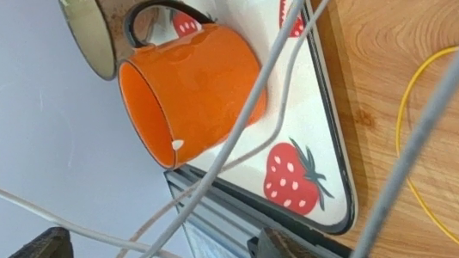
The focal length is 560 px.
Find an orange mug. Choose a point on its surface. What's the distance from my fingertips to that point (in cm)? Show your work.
Where the fingertips would meet: at (163, 240), depth ≈ 14.9 cm
Orange mug: at (186, 76), depth ≈ 38.7 cm
Ahead = object depth − fingertip depth = 38.7 − 14.9 = 23.8 cm
Right of the fingertips ≈ 1.5 cm
Down from the fingertips ≈ -8.7 cm
Distance = √(ahead² + right² + down²) = √(23.8² + 1.5² + (-8.7)²) = 25.4 cm
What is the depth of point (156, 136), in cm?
45.4
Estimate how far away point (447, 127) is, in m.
0.280
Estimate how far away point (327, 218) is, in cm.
40.3
